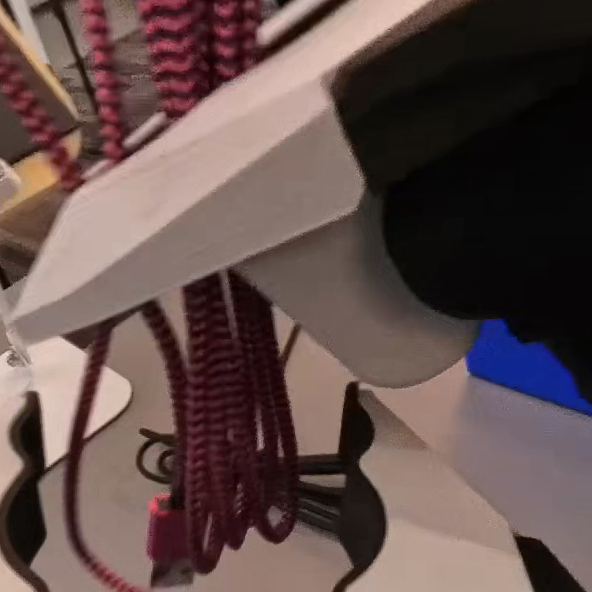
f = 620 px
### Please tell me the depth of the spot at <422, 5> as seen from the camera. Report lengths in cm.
7.7 centimeters

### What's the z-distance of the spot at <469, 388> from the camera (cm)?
39.8 centimeters

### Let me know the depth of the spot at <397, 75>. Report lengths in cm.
7.6 centimeters

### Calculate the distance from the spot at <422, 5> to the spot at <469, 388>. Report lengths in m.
0.346 meters

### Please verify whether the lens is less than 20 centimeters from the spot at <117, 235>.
Yes

